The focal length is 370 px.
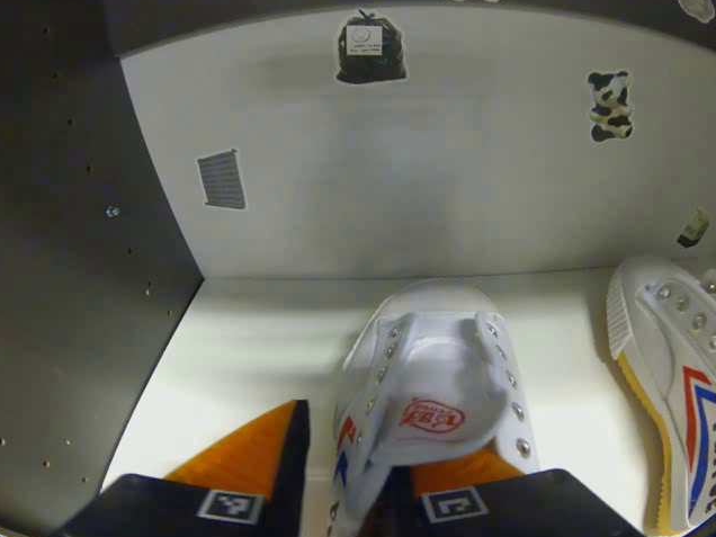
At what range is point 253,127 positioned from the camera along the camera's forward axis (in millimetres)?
176

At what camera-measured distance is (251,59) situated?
0.15 m

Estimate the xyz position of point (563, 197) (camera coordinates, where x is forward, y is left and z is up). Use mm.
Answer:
(198, -131, 48)

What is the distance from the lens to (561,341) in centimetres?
19.6

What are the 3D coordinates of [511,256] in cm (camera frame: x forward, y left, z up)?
(23.4, -10.7, 0.8)

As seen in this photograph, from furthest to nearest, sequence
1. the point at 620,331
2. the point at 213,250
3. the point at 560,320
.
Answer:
the point at 213,250
the point at 560,320
the point at 620,331

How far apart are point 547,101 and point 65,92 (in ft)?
0.83

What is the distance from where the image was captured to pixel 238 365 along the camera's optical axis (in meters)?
0.20

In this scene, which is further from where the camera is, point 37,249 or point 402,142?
point 402,142

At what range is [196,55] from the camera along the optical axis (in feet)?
0.47

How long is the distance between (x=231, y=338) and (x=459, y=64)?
0.745 ft

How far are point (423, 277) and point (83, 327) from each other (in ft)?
0.71

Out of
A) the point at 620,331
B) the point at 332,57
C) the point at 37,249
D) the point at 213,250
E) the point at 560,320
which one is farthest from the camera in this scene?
the point at 213,250

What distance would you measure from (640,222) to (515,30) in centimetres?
17.9

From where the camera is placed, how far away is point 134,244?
7.34 inches

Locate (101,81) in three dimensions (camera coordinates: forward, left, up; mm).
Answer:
(133, 140, 112)

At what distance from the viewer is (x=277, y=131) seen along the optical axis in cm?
17.8

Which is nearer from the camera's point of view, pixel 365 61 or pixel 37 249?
pixel 37 249

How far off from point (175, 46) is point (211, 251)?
161 millimetres

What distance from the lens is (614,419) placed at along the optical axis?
5.74 inches

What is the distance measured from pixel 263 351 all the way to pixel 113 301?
9.7 cm

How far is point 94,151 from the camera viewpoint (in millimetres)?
143
